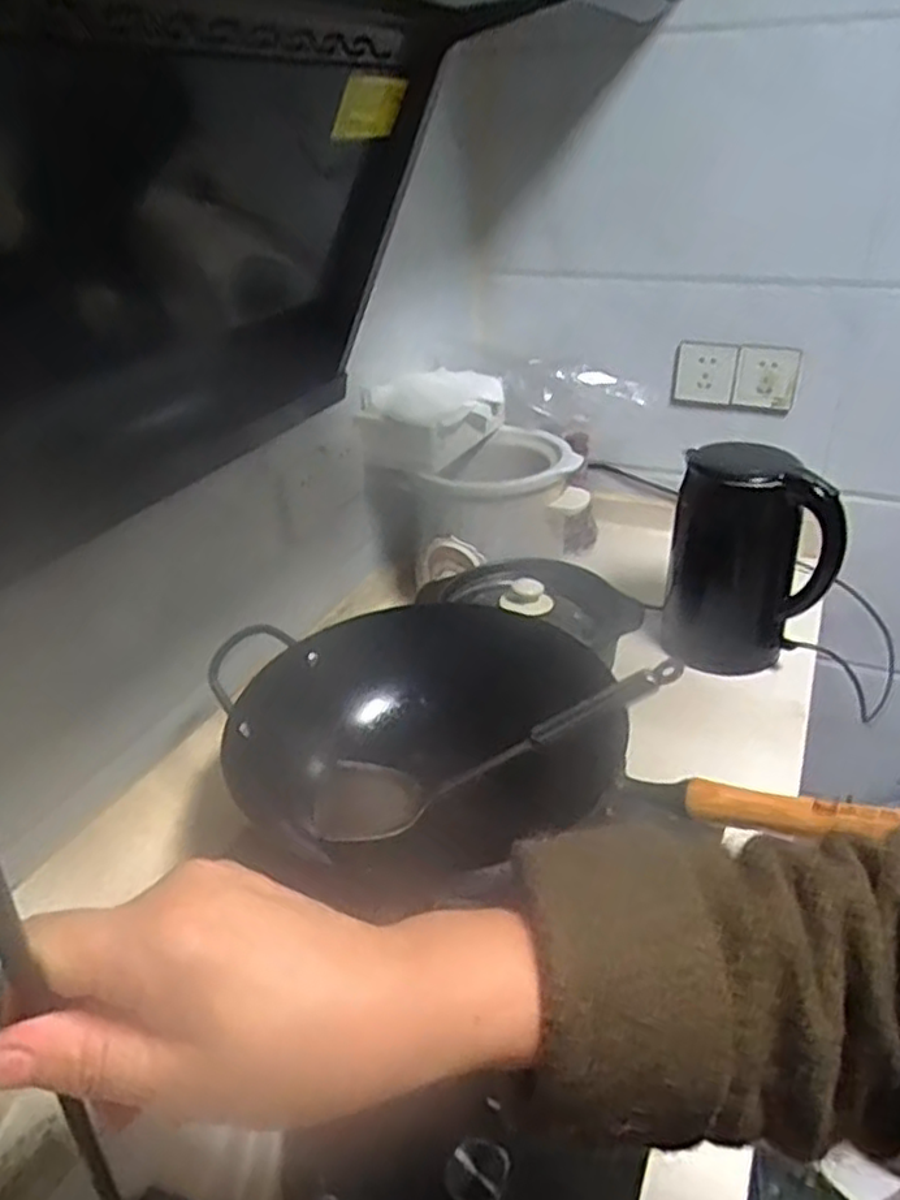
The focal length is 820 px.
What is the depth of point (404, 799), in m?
0.672
